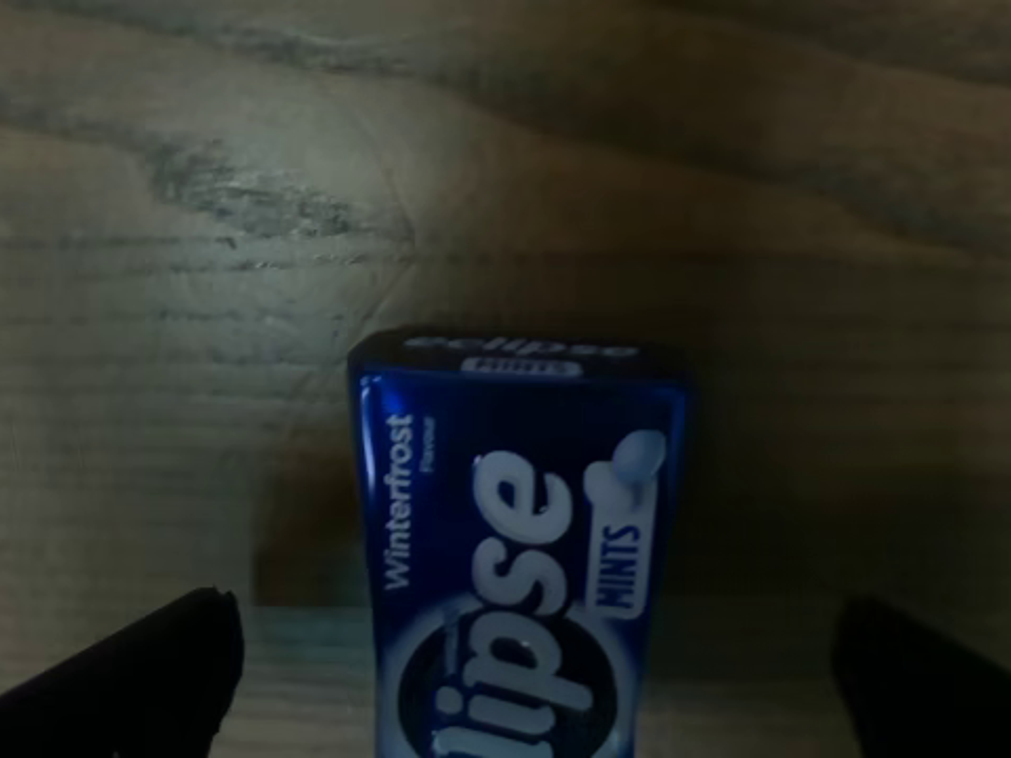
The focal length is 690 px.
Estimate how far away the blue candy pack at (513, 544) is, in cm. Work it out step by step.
Physical span ≈ 3.4 cm
Endpoints: (367, 544), (664, 544)
Apparent span = 664 - 367 = 297 px
Depth = focal length · physical span / apparent span = 690 · 3.4 / 297 = 7.9 cm
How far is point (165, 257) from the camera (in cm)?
8.9
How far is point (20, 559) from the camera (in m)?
0.098
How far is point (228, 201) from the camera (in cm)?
8.7
